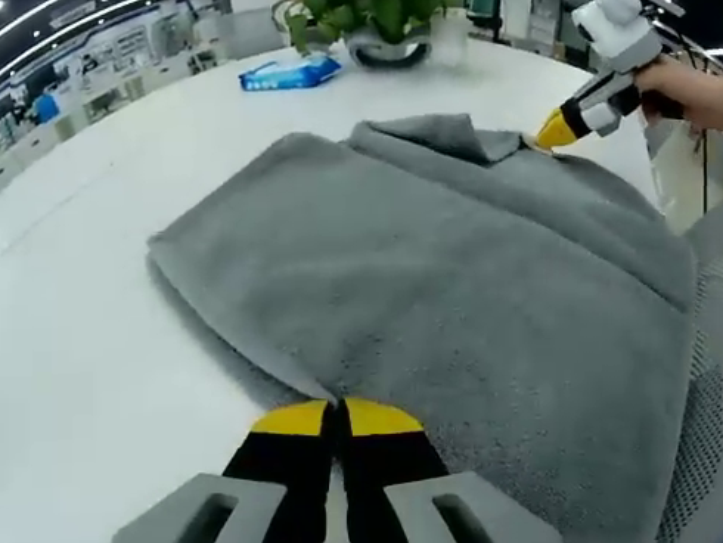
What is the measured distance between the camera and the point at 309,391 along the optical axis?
0.399 feet

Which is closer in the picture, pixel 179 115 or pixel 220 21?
pixel 179 115

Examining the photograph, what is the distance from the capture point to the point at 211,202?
0.681 ft

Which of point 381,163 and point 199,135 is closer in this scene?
point 381,163

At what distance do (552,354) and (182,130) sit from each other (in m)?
0.503

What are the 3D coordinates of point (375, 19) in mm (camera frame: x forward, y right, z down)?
(413, 38, -433)

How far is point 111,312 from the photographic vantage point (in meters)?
0.159

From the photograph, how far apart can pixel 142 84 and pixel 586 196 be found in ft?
9.382

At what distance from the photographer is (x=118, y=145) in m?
0.388

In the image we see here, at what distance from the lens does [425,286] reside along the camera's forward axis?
0.511 feet

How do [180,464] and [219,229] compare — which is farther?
[219,229]

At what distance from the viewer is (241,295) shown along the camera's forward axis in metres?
0.153

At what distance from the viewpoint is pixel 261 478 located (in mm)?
62

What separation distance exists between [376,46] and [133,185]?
18.57 inches

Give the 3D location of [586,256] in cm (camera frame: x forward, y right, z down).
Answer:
(16.8, 15.0, -1.0)

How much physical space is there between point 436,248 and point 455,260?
0.013m

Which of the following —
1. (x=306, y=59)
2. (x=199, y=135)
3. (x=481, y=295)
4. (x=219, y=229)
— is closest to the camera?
(x=481, y=295)

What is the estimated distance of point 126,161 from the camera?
329 mm

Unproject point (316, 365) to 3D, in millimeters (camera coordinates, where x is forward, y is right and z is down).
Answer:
(130, -19, 40)

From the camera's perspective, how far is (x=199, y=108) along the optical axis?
1.473 feet

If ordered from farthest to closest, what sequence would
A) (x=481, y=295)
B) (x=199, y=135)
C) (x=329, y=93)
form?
1. (x=329, y=93)
2. (x=199, y=135)
3. (x=481, y=295)

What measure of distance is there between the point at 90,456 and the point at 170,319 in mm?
98

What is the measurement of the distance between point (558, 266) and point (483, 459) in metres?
0.122
